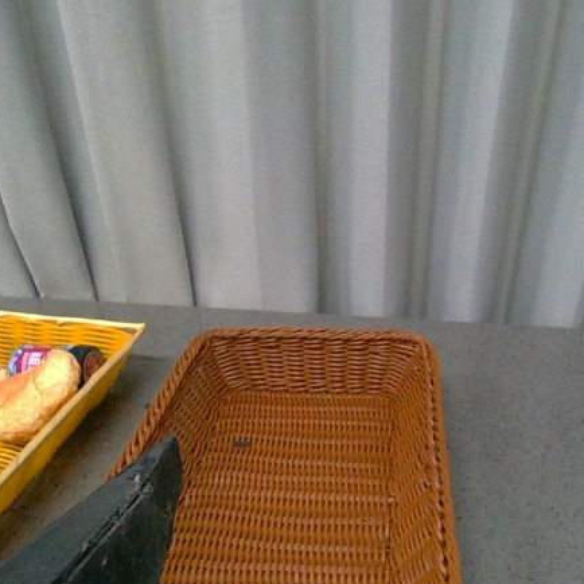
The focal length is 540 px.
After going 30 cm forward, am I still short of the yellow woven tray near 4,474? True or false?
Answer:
False
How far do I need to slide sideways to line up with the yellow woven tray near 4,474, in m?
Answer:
Left by 0.260 m
